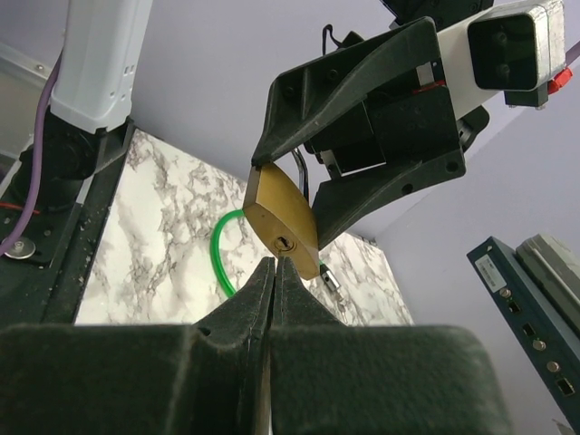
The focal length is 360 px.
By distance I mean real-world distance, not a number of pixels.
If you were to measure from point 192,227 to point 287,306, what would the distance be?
0.512m

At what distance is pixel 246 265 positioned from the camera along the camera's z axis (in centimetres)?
60.5

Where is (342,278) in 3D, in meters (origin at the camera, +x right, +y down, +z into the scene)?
(0.108, 0.129, 0.775)

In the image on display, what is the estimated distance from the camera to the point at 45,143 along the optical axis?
35.6 cm

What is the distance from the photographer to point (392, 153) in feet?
0.799

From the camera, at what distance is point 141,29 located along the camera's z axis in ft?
1.081

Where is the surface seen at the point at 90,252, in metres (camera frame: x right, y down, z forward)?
(-0.252, 0.041, 0.441)

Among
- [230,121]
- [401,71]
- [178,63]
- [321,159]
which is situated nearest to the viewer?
[401,71]

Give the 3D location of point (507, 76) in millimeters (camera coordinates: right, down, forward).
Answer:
(123, -81, 201)

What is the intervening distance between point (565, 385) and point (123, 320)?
18.76 inches

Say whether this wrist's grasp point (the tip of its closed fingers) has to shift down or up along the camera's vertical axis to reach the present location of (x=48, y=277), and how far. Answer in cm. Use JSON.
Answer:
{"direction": "down", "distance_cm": 4.4}

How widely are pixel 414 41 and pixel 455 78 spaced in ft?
0.152

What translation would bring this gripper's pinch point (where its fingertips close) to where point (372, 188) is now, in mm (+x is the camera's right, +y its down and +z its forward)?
(57, -39, 75)

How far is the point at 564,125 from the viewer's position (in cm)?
73.9

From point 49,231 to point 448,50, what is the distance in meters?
0.444

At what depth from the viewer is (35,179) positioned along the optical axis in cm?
34.3

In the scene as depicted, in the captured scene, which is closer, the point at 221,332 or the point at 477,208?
the point at 221,332

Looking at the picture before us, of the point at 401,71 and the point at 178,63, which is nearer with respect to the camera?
the point at 401,71

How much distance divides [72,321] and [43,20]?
18.99 inches

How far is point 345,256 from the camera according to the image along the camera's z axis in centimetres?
85.2

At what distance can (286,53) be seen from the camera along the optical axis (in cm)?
64.4

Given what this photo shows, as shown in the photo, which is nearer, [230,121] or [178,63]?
[178,63]

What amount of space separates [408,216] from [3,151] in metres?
0.889

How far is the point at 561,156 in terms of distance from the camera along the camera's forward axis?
0.726 m

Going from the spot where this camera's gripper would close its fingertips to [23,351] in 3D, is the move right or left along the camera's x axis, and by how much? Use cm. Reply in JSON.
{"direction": "left", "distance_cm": 1.9}

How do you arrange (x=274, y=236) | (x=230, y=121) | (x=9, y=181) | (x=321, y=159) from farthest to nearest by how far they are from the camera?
(x=230, y=121) → (x=9, y=181) → (x=321, y=159) → (x=274, y=236)

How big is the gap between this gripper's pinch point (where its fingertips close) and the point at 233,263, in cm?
45.0
